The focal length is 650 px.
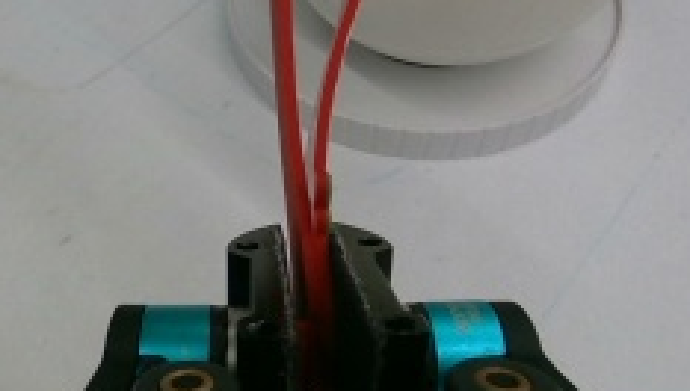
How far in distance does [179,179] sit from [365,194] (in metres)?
0.071

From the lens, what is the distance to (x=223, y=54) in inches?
11.25

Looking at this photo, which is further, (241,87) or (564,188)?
(241,87)

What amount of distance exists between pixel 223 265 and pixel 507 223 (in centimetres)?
10.2

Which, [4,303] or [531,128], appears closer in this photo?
[4,303]

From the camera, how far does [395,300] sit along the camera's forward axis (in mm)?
86

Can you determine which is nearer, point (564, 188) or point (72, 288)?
point (72, 288)

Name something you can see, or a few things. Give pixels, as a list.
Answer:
- red loop strap (291,125)

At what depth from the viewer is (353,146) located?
0.846 feet

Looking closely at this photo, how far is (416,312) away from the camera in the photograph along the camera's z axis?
0.090 m

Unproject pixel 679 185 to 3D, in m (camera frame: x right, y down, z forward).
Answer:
(0.120, -0.003, 0.259)

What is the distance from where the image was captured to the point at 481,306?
9.1 centimetres

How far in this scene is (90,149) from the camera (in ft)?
0.818

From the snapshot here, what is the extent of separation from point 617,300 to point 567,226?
0.031 m

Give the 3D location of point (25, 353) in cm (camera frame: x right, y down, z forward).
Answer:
(-10.6, 5.2, 19.6)

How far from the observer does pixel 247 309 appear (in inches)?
3.39

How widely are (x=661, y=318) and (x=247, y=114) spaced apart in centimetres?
16.5

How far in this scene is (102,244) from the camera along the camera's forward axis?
0.224 metres
